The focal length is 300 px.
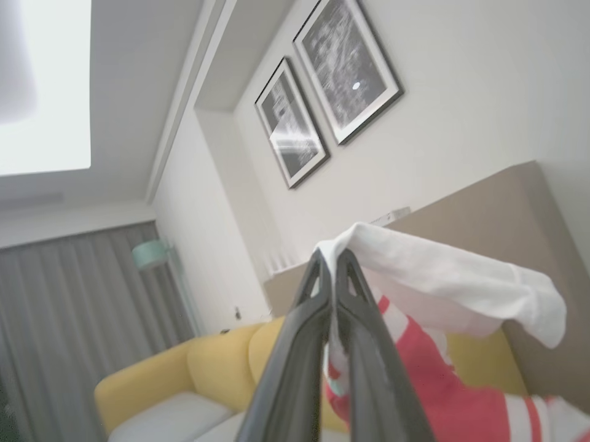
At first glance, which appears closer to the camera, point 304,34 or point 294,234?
point 304,34

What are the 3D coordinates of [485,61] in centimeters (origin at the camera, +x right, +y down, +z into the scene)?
(60.4, -51.3, 89.7)

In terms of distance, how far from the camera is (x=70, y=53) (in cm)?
174.1

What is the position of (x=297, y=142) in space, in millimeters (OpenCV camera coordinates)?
(16, -436, 1693)

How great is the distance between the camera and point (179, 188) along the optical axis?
103.87 inches

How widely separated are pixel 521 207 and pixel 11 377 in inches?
143.74

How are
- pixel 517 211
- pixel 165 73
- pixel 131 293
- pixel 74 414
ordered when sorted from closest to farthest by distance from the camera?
pixel 517 211
pixel 165 73
pixel 74 414
pixel 131 293

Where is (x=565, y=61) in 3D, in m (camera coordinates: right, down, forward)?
(0.739, -0.444, 0.736)

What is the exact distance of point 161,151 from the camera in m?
2.675

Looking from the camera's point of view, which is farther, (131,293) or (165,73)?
(131,293)

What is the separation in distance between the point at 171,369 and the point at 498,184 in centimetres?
250.6

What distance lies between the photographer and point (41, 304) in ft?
9.252

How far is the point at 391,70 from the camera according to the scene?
1153mm

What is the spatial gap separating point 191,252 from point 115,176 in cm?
100.9

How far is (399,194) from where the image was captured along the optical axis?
124.7cm

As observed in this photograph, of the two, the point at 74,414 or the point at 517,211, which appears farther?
the point at 74,414

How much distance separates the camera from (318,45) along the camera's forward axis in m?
1.424

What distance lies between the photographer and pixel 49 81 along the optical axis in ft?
6.079

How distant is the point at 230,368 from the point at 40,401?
2.105 m

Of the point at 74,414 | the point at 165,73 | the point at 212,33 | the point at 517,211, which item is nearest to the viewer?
the point at 517,211

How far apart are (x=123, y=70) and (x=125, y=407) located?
223.0 centimetres

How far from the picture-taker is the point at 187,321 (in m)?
3.352

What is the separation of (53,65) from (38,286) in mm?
2049
